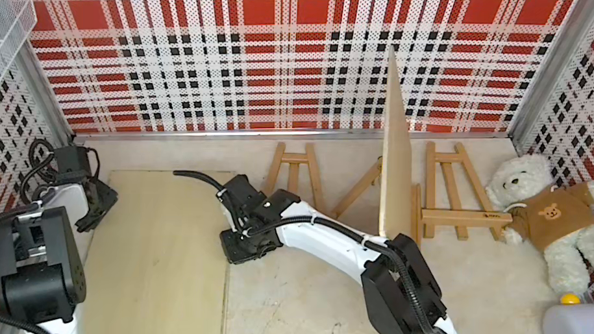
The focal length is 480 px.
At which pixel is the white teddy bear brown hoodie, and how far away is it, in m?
(561, 220), 0.969 m
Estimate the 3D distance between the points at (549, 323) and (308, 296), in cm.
44.7
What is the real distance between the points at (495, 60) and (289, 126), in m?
0.522
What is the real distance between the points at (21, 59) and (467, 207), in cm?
105.7
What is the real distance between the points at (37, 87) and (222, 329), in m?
0.707
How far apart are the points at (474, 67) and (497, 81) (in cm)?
7.8
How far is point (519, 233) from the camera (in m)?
1.003
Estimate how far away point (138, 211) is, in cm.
105.9
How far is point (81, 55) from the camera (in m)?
1.086
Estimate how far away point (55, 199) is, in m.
0.691
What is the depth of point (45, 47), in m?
1.064
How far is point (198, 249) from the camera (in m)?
1.004
